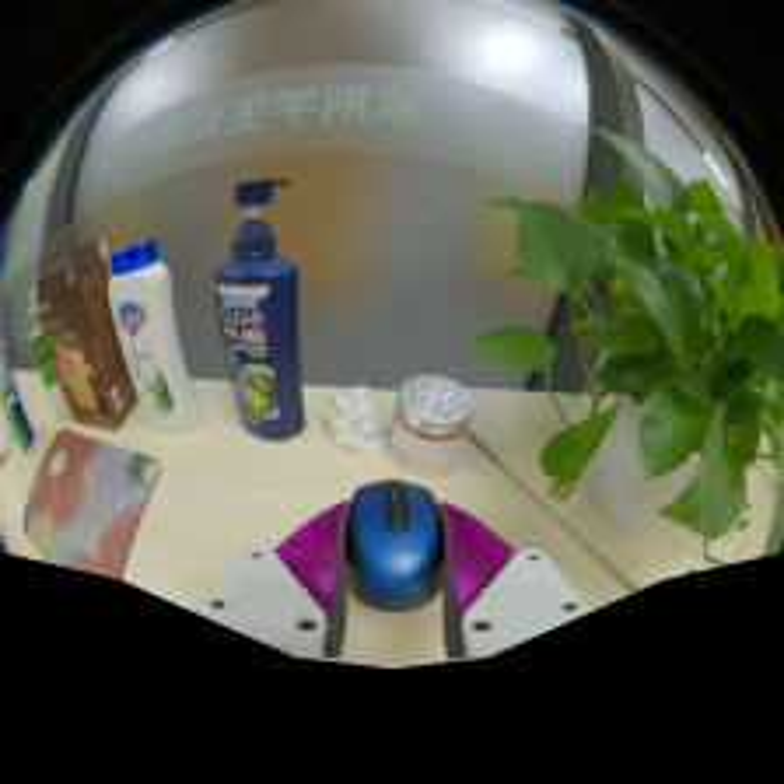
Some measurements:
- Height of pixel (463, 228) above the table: 7.8 inches
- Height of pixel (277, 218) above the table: 7.5 inches
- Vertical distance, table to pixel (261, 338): 4.5 inches
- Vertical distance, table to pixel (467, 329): 1.9 inches
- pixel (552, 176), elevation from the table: 12.4 inches
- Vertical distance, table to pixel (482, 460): 0.0 inches
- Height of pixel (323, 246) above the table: 6.0 inches
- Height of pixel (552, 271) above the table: 7.8 inches
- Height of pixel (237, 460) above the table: 0.0 inches
